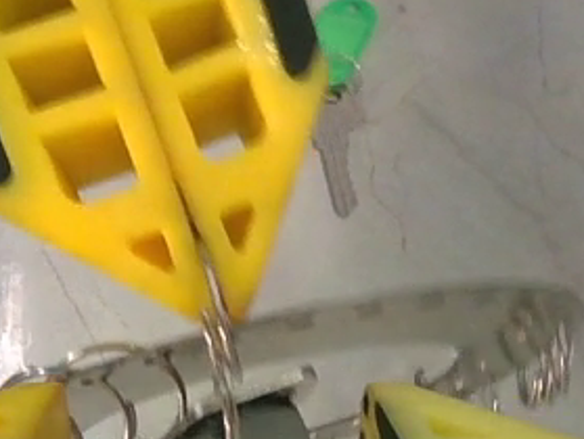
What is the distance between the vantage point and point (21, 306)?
281mm

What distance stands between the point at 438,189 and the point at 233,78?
196 millimetres

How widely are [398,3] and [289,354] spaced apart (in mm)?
150

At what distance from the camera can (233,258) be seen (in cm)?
11.2

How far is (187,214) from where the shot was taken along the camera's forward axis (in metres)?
0.110

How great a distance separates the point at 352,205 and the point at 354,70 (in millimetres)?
55

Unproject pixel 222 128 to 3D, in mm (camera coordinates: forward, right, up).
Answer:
(117, -10, 13)

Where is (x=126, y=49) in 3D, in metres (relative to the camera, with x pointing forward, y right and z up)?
(0.104, -0.021, 0.022)

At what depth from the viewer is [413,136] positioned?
30.4 cm

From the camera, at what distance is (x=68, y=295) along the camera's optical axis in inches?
11.11

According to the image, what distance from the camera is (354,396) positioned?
266 mm

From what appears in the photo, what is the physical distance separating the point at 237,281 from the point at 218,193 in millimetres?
12

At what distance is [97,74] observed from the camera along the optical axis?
0.353 feet

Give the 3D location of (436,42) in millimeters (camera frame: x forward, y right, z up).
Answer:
(320, 56, 69)

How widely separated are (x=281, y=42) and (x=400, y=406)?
4.9 centimetres

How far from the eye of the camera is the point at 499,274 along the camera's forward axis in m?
0.282

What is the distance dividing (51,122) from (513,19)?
25.9 centimetres

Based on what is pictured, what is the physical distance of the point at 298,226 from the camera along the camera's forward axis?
291mm
